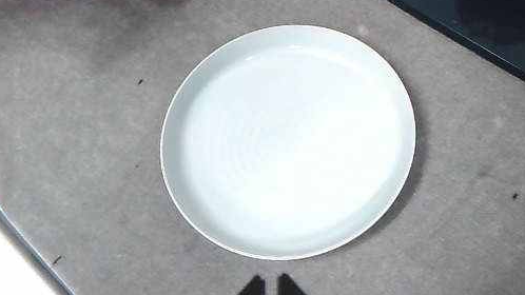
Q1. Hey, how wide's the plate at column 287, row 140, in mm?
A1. 187 millimetres

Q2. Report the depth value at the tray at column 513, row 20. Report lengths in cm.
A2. 35.7 centimetres

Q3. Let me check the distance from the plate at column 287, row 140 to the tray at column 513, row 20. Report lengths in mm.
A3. 191 millimetres

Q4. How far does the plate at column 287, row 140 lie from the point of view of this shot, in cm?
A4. 35.8 centimetres

